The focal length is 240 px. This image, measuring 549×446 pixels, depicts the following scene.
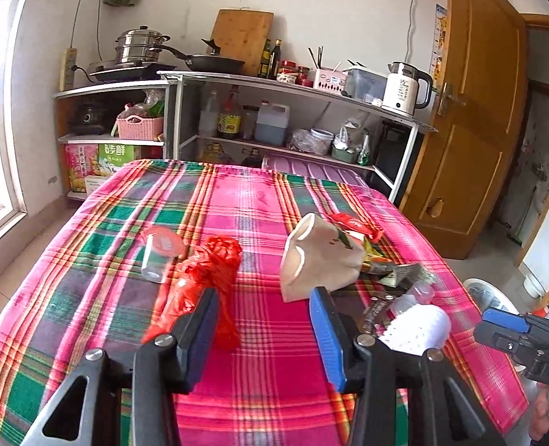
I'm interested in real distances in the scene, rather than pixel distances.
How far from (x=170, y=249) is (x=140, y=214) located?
110 mm

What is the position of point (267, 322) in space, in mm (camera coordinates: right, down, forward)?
(-6, 87, 202)

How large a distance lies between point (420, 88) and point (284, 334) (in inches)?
45.00

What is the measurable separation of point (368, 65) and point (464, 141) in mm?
674

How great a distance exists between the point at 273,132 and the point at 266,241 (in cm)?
100.3

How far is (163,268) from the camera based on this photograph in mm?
227

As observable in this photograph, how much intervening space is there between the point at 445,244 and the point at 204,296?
5.396 ft

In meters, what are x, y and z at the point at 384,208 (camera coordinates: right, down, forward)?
(0.229, -0.031, 0.473)

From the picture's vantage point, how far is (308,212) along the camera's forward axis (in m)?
0.394

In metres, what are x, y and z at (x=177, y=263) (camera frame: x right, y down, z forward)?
(-0.101, 0.042, 0.239)

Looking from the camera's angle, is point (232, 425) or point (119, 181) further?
point (119, 181)

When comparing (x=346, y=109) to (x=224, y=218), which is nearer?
(x=224, y=218)

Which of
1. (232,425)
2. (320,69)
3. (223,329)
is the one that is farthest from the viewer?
(320,69)

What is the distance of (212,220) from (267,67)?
44.17 inches

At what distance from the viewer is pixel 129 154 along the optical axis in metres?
0.971

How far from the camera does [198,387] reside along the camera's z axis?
0.449 ft

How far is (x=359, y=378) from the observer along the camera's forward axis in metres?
0.060

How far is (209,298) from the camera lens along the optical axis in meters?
0.104

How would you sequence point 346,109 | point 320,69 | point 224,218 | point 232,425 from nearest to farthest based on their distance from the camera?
1. point 232,425
2. point 224,218
3. point 320,69
4. point 346,109

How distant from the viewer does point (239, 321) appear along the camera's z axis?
0.646 ft

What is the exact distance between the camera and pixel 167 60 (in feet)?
3.273

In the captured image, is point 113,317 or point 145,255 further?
point 145,255

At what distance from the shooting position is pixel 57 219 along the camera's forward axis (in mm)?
964
